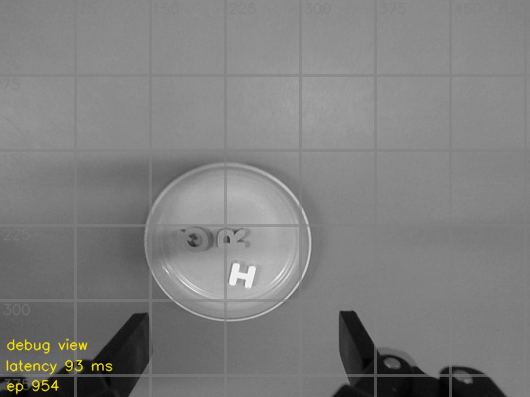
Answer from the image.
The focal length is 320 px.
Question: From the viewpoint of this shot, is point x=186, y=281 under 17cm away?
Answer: nope

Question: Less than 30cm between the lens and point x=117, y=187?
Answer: nope

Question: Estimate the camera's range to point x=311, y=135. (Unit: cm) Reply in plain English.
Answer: Its depth is about 38.1cm.

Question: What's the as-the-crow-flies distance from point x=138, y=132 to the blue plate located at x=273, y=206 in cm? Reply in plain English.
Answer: ~18.3cm

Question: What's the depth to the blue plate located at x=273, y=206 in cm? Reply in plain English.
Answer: It's 38.7cm away.

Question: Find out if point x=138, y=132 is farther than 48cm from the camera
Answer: nope

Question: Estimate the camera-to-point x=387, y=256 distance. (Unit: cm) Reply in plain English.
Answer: Somewhere near 41.3cm.

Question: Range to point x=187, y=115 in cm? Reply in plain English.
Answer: The camera is 37.3cm from point x=187, y=115.

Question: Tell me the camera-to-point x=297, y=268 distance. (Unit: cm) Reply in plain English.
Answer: 39.5cm or so.

